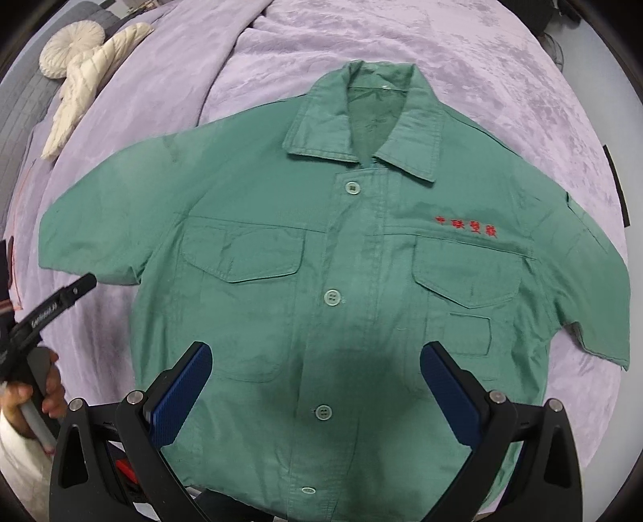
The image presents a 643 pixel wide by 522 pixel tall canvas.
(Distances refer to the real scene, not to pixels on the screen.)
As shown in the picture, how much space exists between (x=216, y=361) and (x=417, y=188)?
0.280m

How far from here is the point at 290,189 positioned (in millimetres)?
249

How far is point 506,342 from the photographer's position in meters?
0.204

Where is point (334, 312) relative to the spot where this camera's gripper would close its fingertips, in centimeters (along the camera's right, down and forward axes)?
(1.7, -0.1, 10.3)

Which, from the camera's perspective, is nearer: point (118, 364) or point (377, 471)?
point (377, 471)

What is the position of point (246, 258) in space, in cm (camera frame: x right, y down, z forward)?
(-6.9, -1.7, 24.3)

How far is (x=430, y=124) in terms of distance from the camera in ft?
0.773

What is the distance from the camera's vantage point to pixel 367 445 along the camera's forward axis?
204mm

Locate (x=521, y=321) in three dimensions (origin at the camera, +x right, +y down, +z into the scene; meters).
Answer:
(0.231, 0.052, 0.203)

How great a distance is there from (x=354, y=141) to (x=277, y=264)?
0.163 metres

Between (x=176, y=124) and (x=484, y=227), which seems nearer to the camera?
(x=484, y=227)

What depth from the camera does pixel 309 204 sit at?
0.245 m

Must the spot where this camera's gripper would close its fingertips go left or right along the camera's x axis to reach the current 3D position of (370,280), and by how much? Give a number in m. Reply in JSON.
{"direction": "right", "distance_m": 0.051}

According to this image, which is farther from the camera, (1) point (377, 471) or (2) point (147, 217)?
(2) point (147, 217)

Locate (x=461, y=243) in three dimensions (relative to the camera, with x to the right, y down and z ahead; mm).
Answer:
(150, -32, 222)

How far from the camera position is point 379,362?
22.1 centimetres

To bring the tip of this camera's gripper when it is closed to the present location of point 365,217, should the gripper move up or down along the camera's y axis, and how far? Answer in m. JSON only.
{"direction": "up", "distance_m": 0.093}

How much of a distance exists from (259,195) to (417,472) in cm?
34.9

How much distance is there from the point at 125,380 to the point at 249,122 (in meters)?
0.403

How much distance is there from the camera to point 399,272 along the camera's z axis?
0.745 ft

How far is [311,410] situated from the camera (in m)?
0.216

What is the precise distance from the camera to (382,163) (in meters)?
0.244

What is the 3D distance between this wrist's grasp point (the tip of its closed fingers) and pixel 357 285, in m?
0.112

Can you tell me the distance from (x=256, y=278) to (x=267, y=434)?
0.163 meters

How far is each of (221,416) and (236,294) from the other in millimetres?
137
